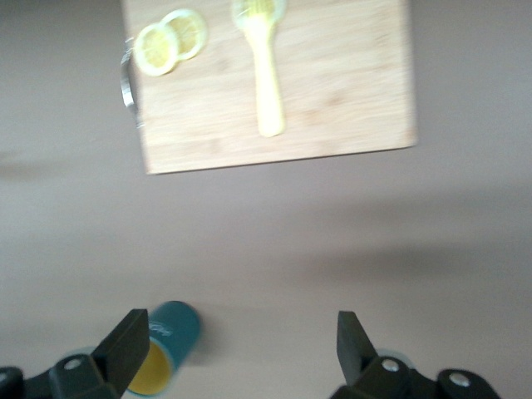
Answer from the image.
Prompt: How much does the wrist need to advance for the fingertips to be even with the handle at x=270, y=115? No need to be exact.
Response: Roughly 24 centimeters.

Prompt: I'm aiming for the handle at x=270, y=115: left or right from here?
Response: Right!

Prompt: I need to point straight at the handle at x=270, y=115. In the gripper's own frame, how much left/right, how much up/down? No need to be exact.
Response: Move 2 centimeters to the right and 13 centimeters up.

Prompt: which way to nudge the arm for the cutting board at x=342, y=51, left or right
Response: Confirmed: right.

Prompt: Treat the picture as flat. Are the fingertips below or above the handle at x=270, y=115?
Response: The fingertips appear below the handle at x=270, y=115 in the picture.

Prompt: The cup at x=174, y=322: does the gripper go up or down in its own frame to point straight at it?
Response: For pointing at the cup at x=174, y=322, the required vertical shift in the gripper frame is down.

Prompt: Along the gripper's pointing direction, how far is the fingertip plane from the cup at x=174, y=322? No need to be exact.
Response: About 24 centimeters.

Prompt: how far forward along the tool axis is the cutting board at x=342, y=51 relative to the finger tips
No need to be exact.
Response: That'd be 23 centimeters.

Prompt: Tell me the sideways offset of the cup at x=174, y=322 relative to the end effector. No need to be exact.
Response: About 11 centimeters to the left, I think.

